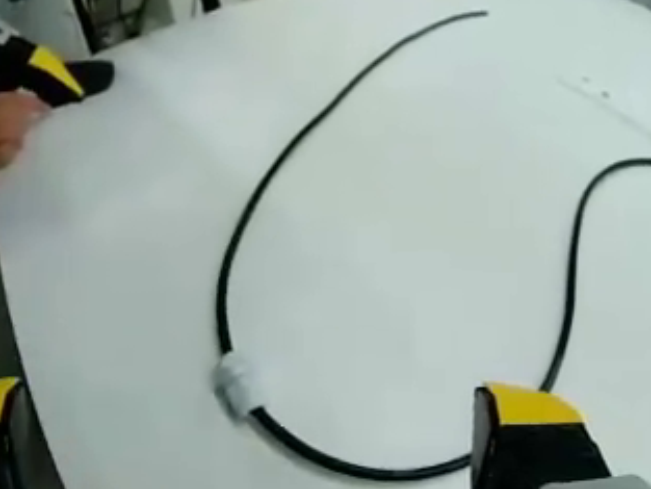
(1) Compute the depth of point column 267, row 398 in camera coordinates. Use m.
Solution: 0.22 m
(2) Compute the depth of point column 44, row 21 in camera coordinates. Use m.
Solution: 1.31 m
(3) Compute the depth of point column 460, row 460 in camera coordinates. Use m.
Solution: 0.20 m
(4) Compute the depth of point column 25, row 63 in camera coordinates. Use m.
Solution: 0.22 m
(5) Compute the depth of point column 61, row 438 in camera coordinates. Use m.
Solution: 0.19 m
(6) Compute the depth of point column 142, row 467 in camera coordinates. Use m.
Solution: 0.19 m
